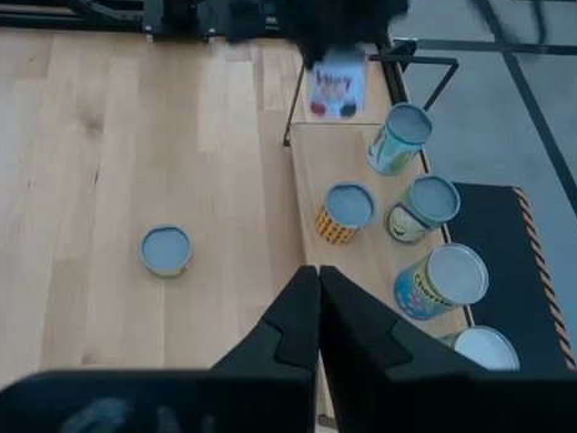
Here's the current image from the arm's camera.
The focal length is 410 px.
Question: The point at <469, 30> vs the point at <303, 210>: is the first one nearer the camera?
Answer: No.

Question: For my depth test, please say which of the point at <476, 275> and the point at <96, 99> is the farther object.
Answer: Of the two, the point at <476, 275> and the point at <96, 99>, the farther is the point at <96, 99>.

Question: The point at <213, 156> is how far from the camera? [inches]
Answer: The camera's distance to the point at <213, 156> comes out to 24.2 in.

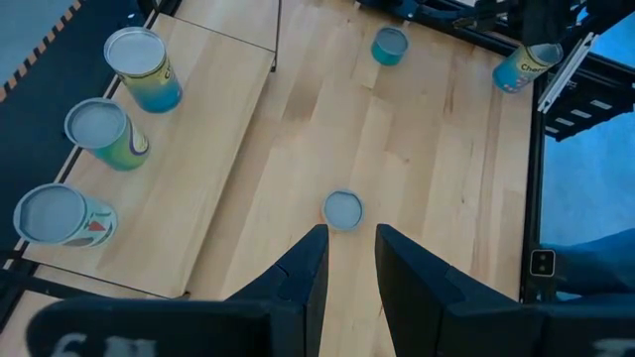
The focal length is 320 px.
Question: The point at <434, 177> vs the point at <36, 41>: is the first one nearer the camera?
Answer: Yes.

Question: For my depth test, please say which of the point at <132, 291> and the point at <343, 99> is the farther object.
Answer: Of the two, the point at <132, 291> and the point at <343, 99>, the farther is the point at <343, 99>.

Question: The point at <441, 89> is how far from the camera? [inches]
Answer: The camera's distance to the point at <441, 89> comes out to 24.7 in.

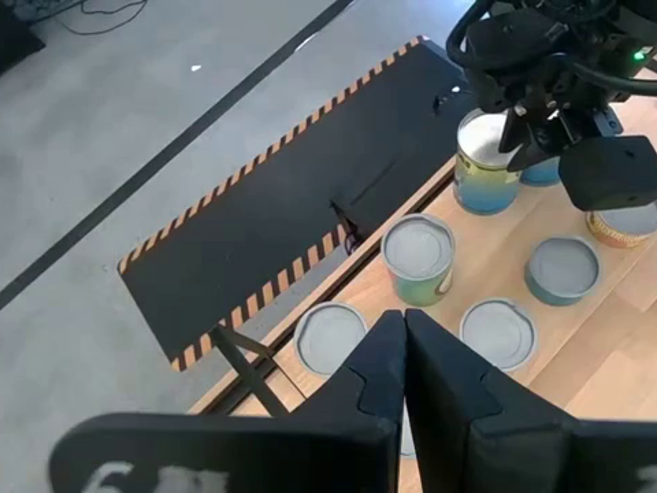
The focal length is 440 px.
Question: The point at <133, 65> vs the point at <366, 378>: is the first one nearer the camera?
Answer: No.

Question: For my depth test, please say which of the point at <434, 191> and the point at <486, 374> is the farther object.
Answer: Of the two, the point at <434, 191> and the point at <486, 374>, the farther is the point at <434, 191>.

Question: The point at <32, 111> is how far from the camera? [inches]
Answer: The camera's distance to the point at <32, 111> comes out to 85.2 in.

